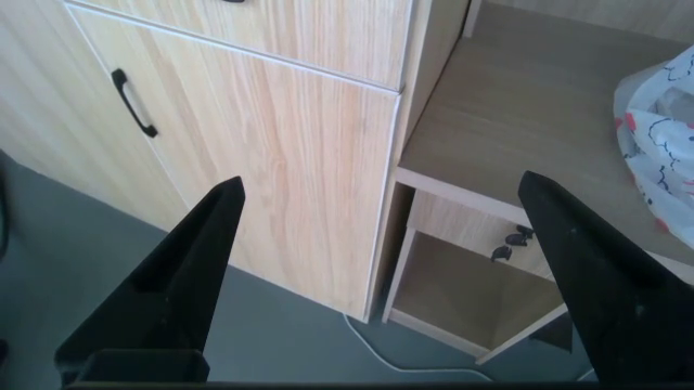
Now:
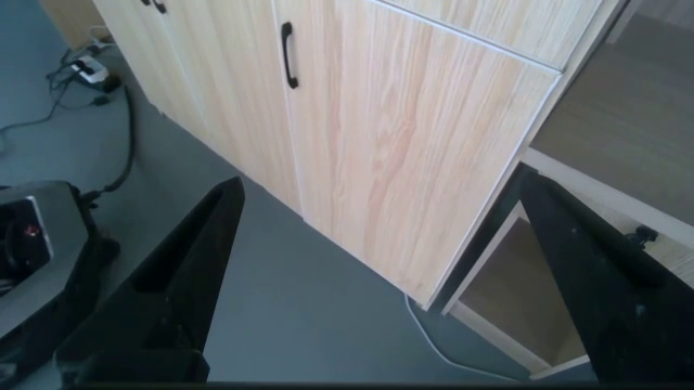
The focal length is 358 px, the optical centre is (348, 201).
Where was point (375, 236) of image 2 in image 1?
[293, 266]
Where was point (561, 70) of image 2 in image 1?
[398, 91]
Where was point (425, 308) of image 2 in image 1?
[364, 320]
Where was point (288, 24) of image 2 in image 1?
[120, 71]
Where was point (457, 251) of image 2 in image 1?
[370, 270]
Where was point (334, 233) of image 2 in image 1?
[254, 268]
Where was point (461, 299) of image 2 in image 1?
[395, 306]
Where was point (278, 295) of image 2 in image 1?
[209, 347]
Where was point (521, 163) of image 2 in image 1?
[397, 182]
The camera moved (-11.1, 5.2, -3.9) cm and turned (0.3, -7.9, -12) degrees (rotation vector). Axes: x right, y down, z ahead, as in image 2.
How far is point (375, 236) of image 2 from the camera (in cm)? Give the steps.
Same point in image 1: (293, 266)
Lens distortion: small
With the camera's turn undone = (293, 266) rotated by (-0.3, 7.9, 12) degrees = (330, 259)
Disparity in x = 330 − 375 = -45 px
Pixels from centre = 330 − 348 = -18 px
Depth = (focal length × move right − pixels from centre × move ahead) ÷ disparity = (358 × (-11.1) − (-18) × (-3.9)) ÷ (-45) = (-3973.8 − 70.2) ÷ (-45) = -4044 ÷ (-45) = 89.9 cm
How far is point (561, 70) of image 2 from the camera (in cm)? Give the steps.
Same point in image 1: (398, 91)
Lens distortion: small
With the camera's turn undone = (398, 91) rotated by (-0.3, 7.9, 12) degrees = (472, 108)
Disparity in x = 472 − 561 = -89 px
Pixels from centre = 472 − 348 = 124 px
Depth = (focal length × move right − pixels from centre × move ahead) ÷ disparity = (358 × (-11.1) − 124 × (-3.9)) ÷ (-89) = (-3973.8 − (-483.6)) ÷ (-89) = -3490.2 ÷ (-89) = 39.2 cm
